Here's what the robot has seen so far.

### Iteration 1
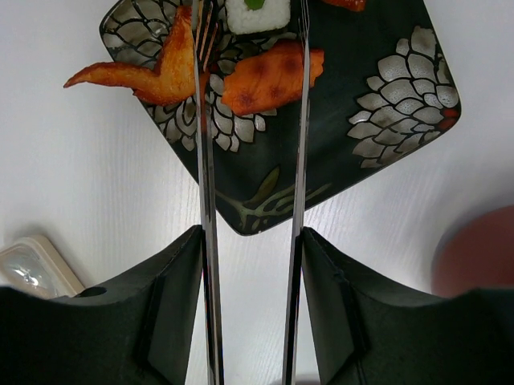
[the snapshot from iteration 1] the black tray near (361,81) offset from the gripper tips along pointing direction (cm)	13

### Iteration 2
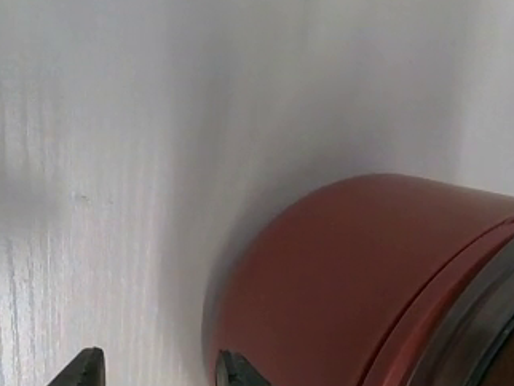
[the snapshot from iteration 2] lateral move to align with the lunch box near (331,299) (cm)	5 right
